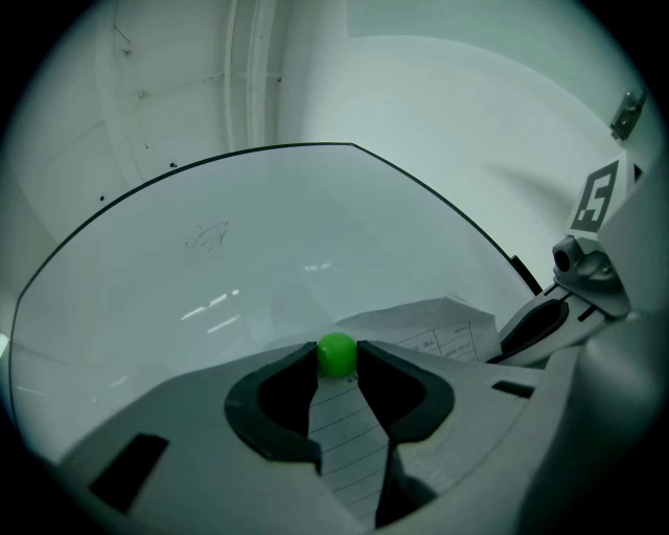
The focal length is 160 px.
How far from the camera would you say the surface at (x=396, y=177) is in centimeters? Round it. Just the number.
34
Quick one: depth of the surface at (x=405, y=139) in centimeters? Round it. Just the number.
66
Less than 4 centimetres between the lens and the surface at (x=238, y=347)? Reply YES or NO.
NO.
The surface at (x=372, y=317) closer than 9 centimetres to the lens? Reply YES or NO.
NO.
